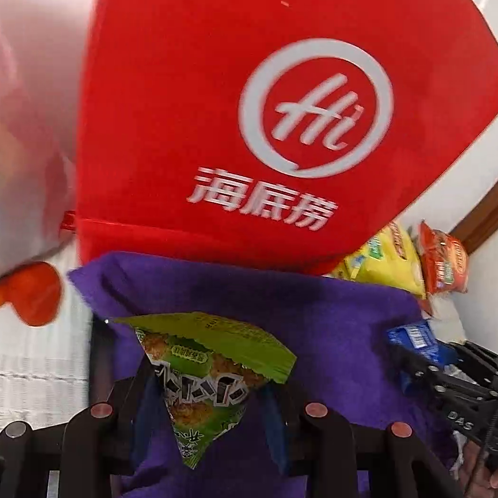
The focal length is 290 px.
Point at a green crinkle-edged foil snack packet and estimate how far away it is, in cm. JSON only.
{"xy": [208, 361], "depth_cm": 9.1}
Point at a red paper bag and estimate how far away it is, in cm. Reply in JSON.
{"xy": [269, 104], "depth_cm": 11.5}
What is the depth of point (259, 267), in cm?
22.5
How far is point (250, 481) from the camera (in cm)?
15.5
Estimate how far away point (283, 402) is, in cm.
8.0
